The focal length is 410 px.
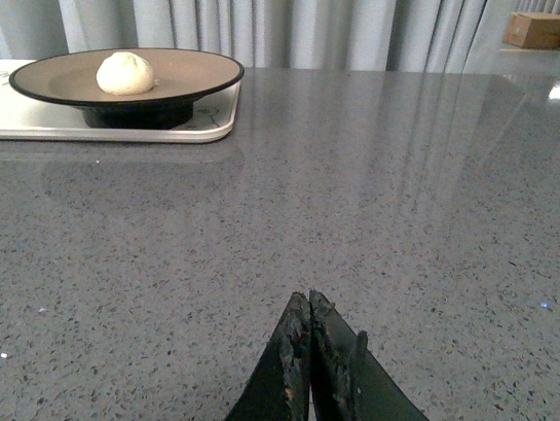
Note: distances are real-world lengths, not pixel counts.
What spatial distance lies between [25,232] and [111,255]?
67 millimetres

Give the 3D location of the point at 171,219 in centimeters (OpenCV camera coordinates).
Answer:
(-7.3, 0.6, 27.2)

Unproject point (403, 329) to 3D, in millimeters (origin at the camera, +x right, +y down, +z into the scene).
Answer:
(60, 58, 200)

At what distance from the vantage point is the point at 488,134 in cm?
43.5

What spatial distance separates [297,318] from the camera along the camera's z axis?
0.086 metres

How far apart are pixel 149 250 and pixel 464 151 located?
1.003ft

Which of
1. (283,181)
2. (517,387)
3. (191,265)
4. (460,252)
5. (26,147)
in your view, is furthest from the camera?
(26,147)

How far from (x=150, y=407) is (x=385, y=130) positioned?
360 mm

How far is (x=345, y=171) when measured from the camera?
348 millimetres

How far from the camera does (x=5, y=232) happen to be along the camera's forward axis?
9.91 inches

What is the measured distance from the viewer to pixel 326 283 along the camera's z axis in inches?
8.87

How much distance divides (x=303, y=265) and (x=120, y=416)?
0.122 m

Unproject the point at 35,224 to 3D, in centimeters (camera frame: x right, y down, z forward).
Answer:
(-16.1, 0.9, 26.1)

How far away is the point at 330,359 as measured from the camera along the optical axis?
0.249 ft

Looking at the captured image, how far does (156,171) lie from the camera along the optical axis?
33.3 cm

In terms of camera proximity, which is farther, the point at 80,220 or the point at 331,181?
the point at 331,181

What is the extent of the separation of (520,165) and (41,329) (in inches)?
15.21

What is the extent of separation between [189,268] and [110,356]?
0.218 feet

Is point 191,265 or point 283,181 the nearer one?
point 191,265

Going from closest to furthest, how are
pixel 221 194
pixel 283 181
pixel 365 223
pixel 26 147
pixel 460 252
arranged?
pixel 460 252, pixel 365 223, pixel 221 194, pixel 283 181, pixel 26 147

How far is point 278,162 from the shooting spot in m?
0.359

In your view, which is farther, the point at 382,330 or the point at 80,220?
the point at 80,220

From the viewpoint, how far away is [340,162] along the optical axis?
1.195ft
